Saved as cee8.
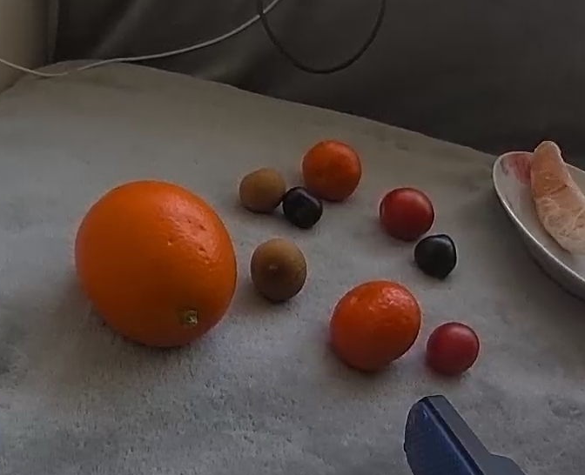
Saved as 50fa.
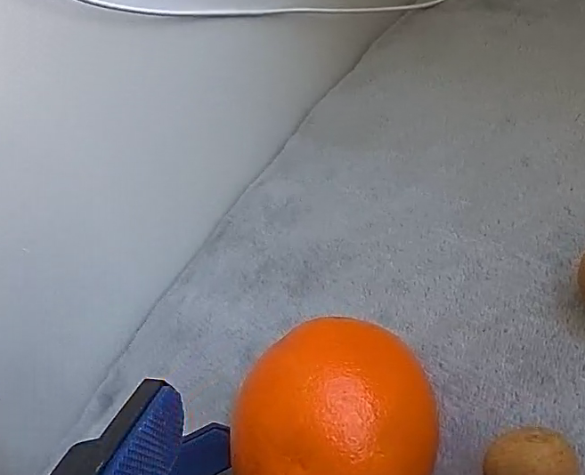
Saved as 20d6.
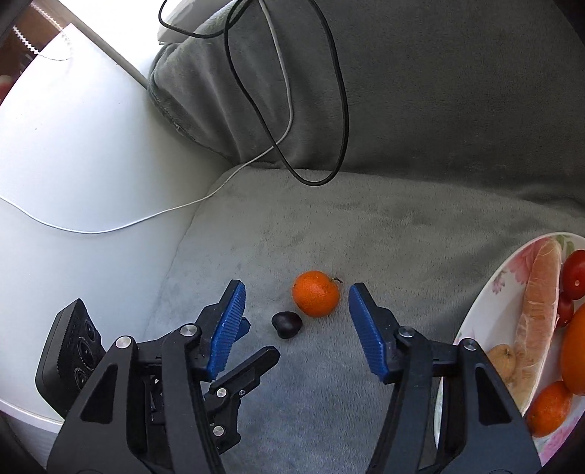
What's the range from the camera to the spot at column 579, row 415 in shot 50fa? ~0.142 m
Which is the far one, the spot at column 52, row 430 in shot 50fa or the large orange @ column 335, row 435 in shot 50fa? The spot at column 52, row 430 in shot 50fa
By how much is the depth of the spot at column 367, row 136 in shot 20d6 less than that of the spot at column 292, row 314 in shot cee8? 0.061 m
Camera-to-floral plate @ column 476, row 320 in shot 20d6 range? ~0.095 m
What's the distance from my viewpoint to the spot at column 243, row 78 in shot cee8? ~0.447 m
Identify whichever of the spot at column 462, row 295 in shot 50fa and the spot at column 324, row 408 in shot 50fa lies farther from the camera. The spot at column 462, row 295 in shot 50fa
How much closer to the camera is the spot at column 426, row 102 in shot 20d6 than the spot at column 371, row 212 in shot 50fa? 0.118 m
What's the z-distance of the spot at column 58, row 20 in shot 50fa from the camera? ~0.236 m
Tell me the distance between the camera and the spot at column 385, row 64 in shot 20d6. ~0.110 m
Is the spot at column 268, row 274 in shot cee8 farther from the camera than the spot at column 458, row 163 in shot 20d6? Yes
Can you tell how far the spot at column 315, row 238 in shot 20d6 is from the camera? ~0.212 m
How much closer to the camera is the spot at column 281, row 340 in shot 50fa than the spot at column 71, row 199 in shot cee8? 0.106 m
